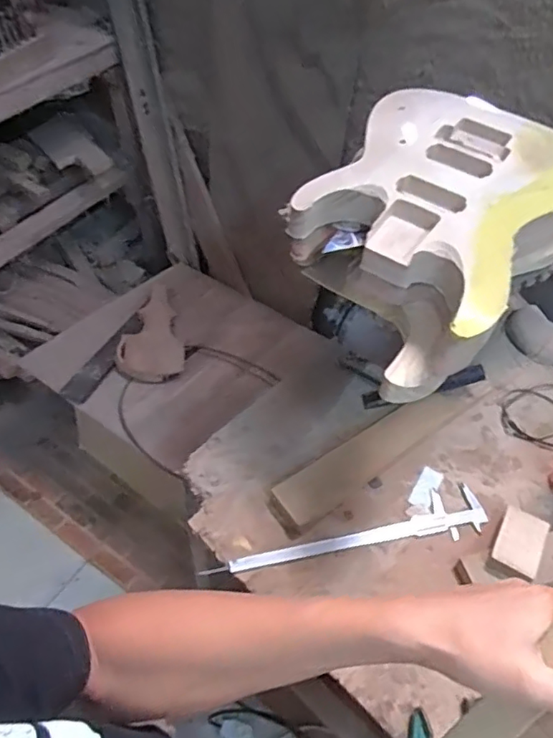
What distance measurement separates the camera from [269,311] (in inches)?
68.24

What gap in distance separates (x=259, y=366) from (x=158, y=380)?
0.273 metres

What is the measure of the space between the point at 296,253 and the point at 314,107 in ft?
2.627

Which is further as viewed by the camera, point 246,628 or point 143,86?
point 143,86

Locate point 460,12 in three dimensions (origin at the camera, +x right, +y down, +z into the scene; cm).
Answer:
(34.4, -66.7, 104.6)

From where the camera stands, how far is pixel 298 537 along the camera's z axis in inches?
32.01

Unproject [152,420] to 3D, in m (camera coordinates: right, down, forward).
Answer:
(-0.295, 0.122, 1.336)

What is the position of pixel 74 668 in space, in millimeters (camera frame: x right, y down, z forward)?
(-123, 182, 340)

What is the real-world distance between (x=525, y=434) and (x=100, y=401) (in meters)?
0.941

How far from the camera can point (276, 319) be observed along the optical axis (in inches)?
66.65

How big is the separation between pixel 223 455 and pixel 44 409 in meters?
0.983

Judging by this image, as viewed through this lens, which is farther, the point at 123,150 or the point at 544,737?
the point at 123,150

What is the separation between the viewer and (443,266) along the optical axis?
615 mm

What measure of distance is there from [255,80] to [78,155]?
541 millimetres

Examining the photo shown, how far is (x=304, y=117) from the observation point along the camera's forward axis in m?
1.384

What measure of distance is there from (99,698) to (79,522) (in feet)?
4.082

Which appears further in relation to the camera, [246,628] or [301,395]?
[301,395]

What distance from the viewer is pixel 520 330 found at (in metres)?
1.078

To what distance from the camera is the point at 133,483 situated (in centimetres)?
158.7

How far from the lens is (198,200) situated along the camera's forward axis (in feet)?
5.543

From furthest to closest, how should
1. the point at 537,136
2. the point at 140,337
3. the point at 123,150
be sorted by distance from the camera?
the point at 123,150
the point at 140,337
the point at 537,136

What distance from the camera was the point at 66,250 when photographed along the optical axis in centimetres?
167.3

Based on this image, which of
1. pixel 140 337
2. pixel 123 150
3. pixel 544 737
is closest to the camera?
pixel 544 737
